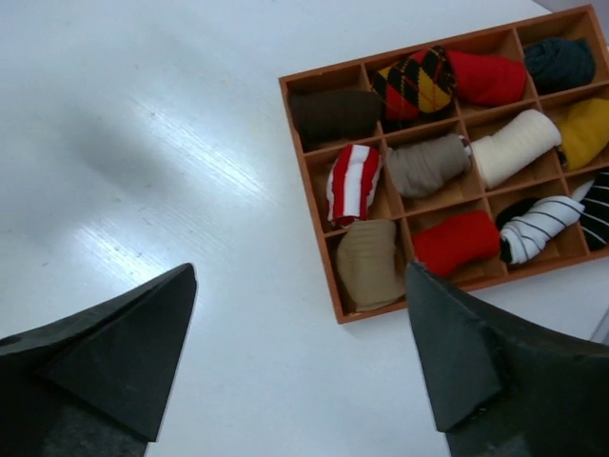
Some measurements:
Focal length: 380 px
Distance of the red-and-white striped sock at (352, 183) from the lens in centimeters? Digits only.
37.4
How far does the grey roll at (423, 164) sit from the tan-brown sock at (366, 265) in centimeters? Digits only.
11.7
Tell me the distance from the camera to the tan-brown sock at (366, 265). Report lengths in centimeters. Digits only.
36.0
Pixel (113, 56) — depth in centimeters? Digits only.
44.8
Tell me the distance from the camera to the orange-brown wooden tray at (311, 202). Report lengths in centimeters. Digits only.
38.1
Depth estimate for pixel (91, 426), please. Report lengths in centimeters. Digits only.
8.2
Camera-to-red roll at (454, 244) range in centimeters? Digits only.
37.2
